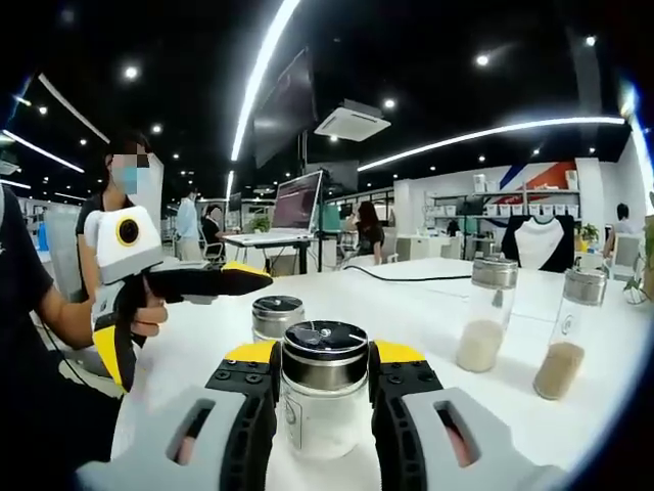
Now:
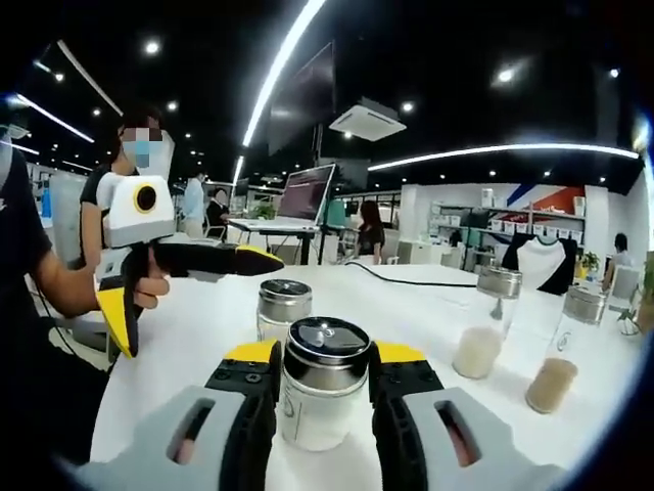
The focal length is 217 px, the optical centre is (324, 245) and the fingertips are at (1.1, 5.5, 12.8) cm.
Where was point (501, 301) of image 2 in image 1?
[500, 291]
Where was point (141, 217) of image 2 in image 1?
[127, 250]
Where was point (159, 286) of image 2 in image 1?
[158, 314]
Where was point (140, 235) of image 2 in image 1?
[130, 268]
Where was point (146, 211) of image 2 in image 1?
[131, 243]
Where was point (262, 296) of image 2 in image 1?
[255, 314]
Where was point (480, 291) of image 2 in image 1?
[476, 284]
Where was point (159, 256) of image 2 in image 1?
[153, 284]
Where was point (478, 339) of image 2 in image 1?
[479, 332]
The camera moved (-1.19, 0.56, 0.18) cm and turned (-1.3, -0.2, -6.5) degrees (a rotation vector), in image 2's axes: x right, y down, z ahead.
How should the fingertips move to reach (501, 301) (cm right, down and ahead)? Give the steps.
Match in image 1: (500, 291)
Lens distortion: too large to triangulate
Estimated depth ≈ 15.2 cm
Right of the camera ≈ 17.2 cm
Down from the camera ≈ 5.4 cm
Offset = (right, down, depth) - fingertips = (17.2, 5.4, 15.2) - (1.1, 5.5, 12.8) = (16.1, -0.1, 2.4) cm
Between the fingers? no
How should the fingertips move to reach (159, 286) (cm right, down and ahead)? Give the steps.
Match in image 1: (158, 314)
Lens distortion: too large to triangulate
Estimated depth ≈ 16.7 cm
Right of the camera ≈ -16.4 cm
Down from the camera ≈ 4.2 cm
Offset = (right, down, depth) - fingertips = (-16.4, 4.2, 16.7) - (1.1, 5.5, 12.8) = (-17.5, -1.3, 3.9) cm
Between the fingers? no
